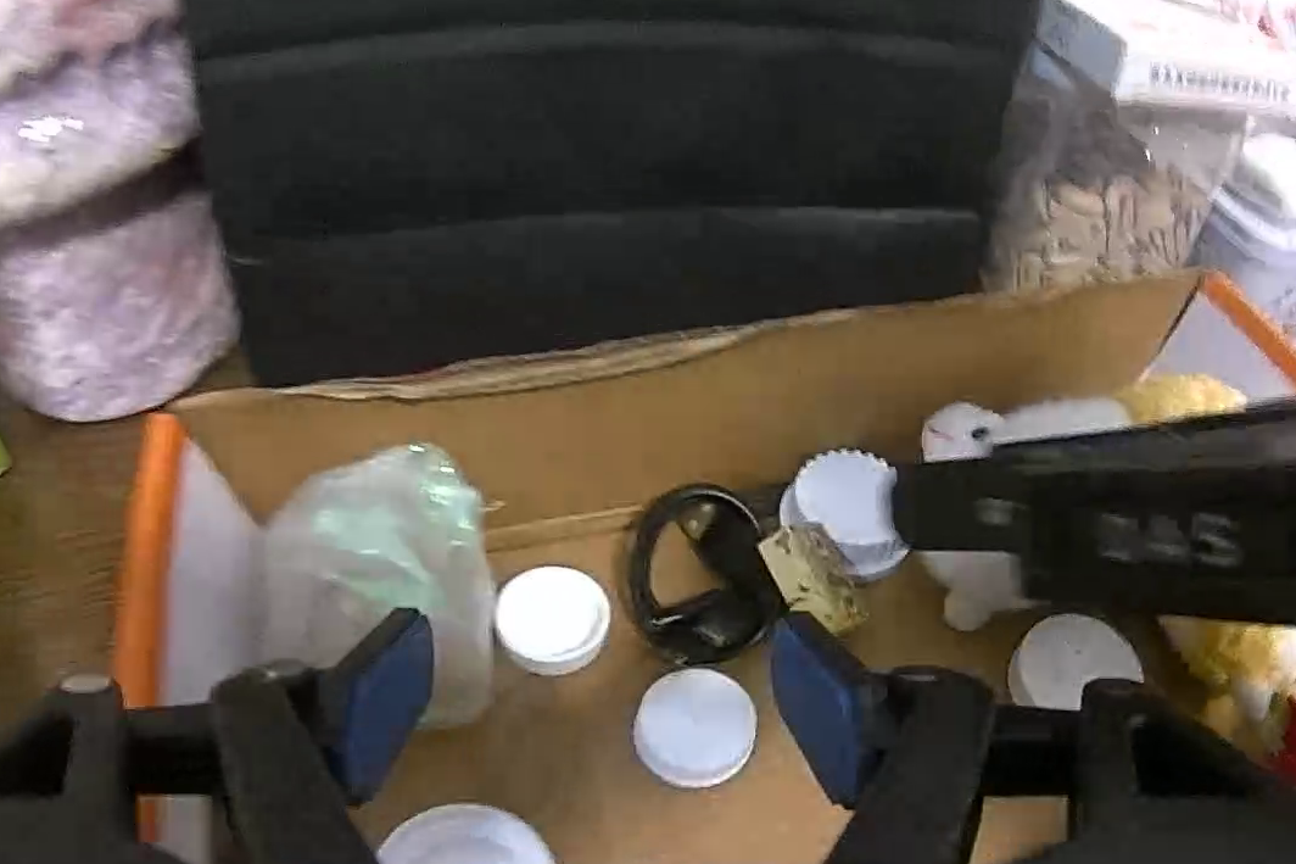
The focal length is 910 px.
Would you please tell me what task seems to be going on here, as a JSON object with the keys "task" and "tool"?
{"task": "picking up or sorting small items", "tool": "two-jaw gripper"}
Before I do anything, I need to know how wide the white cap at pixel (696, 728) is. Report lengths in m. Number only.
0.031
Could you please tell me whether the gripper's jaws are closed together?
No, they are apart.
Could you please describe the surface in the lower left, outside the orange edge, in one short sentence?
It is a brown surface that looks like wood.
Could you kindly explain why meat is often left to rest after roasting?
Resting helps the meat keep more of its juices when it is sliced.
